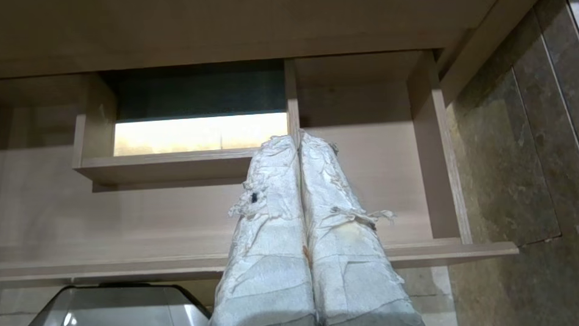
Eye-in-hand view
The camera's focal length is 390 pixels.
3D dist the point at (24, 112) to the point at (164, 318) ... 555 millimetres.
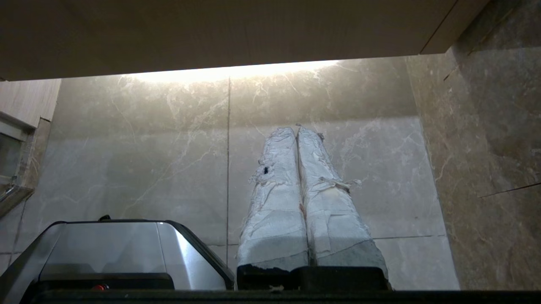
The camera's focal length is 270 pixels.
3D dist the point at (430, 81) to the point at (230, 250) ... 687 millimetres.
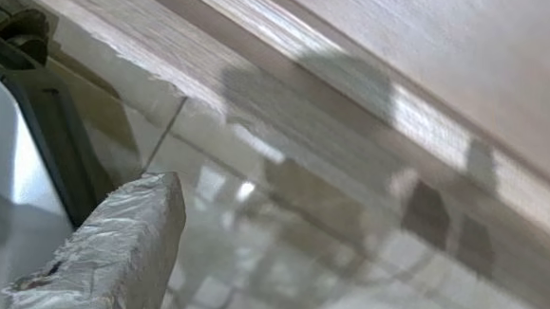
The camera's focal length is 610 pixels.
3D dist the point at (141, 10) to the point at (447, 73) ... 202 millimetres.
